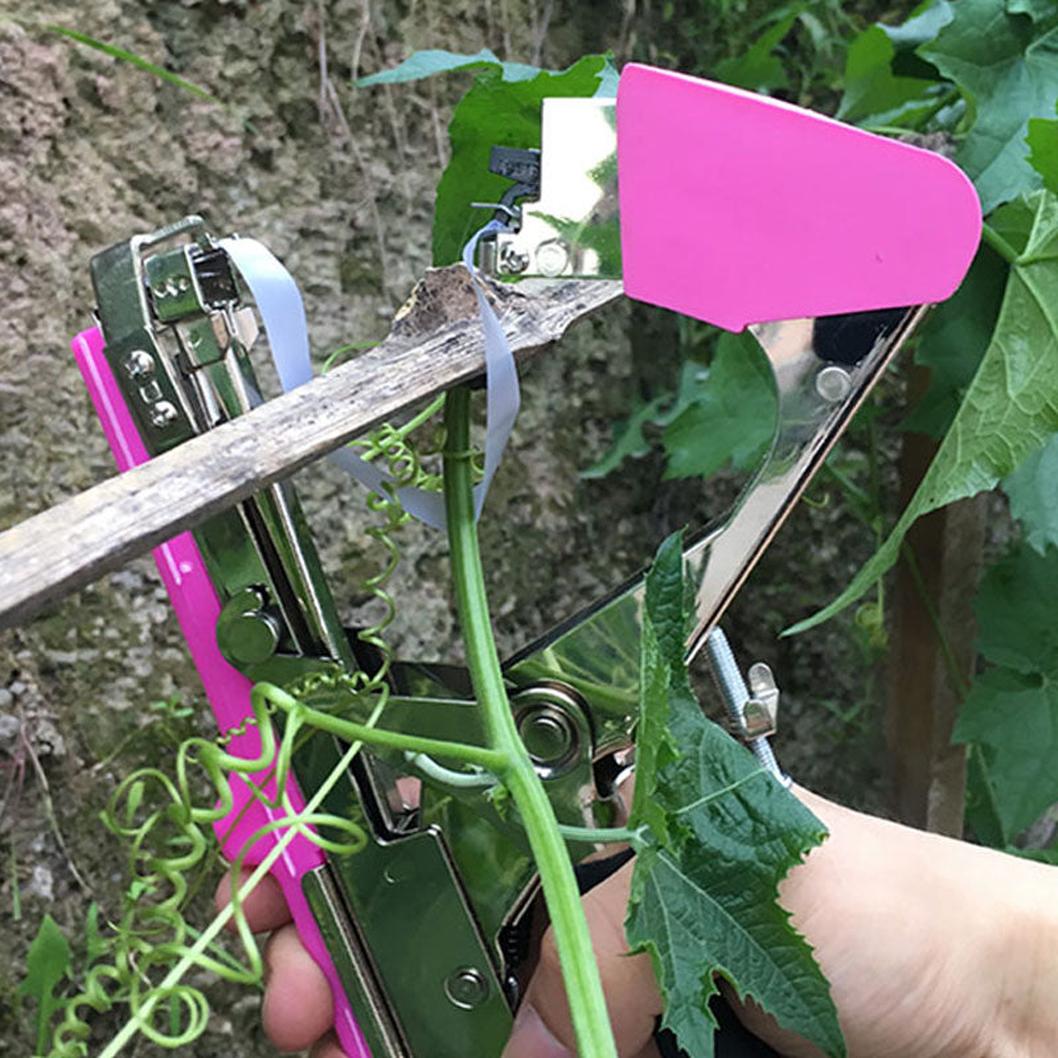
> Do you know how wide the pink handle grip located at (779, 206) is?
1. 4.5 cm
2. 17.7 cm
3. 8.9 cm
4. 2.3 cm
1
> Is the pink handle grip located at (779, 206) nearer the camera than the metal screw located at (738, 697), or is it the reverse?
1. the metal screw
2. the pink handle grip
2
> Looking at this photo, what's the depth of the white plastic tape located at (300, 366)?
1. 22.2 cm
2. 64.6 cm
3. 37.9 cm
3
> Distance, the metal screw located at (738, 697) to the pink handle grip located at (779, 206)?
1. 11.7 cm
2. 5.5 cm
1
